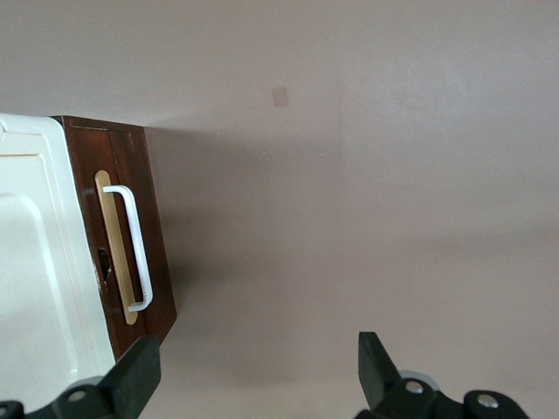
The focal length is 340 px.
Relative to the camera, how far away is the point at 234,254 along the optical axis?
0.61 m

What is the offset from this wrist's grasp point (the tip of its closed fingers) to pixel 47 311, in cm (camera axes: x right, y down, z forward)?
(-20.8, 3.9, 15.2)

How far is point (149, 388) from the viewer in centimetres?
13.3

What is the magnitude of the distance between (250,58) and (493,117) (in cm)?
41.0

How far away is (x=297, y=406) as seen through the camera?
0.68m

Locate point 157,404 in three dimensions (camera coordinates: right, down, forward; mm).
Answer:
(-251, 385, 680)

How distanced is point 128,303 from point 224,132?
0.30 m

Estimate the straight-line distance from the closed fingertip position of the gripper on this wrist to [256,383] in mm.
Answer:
580

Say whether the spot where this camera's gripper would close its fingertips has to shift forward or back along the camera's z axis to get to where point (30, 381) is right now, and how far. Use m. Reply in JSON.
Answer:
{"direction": "forward", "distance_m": 0.149}

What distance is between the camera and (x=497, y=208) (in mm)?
589

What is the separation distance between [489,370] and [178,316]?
0.61m

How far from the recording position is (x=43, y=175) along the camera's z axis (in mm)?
328

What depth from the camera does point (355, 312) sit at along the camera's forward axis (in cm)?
63.3

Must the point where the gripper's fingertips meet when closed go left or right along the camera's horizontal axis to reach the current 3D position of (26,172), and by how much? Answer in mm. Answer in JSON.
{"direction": "left", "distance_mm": 220}

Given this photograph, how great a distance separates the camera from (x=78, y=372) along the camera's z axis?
36.4cm

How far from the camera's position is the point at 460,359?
65.4 cm

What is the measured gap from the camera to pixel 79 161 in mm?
382

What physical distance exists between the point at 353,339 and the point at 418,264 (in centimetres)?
18.9

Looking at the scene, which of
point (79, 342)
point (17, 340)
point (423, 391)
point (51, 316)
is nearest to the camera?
point (423, 391)

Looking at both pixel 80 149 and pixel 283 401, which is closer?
pixel 80 149

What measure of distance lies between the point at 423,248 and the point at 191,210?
0.42 meters

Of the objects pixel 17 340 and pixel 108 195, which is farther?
pixel 108 195

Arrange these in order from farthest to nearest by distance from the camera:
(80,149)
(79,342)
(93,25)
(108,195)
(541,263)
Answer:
(541,263), (93,25), (108,195), (80,149), (79,342)

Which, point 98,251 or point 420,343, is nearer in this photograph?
point 98,251

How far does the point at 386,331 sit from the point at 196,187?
0.44 metres

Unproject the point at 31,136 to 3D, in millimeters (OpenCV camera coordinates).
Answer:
(-235, -73, 317)

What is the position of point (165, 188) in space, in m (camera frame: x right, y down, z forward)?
(-0.201, -0.045, 0.583)
